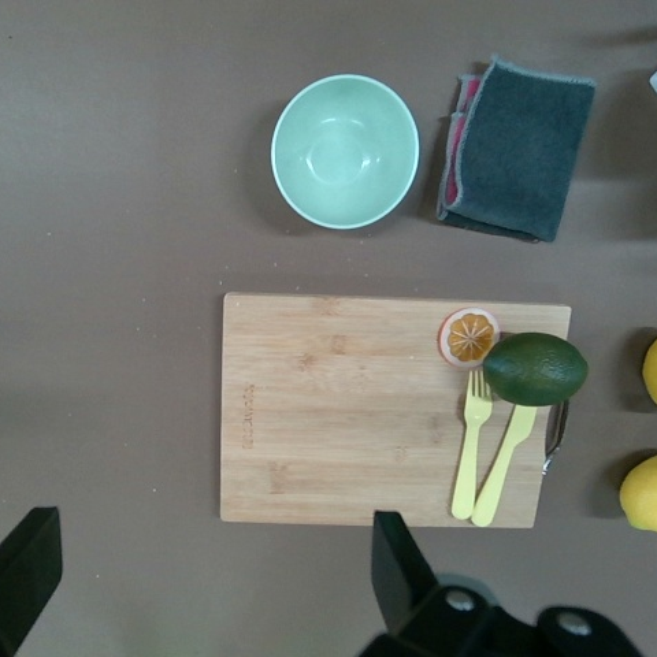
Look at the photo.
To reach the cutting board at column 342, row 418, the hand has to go right.
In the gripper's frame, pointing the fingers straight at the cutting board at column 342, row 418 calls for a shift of 10 centimeters right and 7 centimeters down.
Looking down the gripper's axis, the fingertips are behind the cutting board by 35 centimeters.
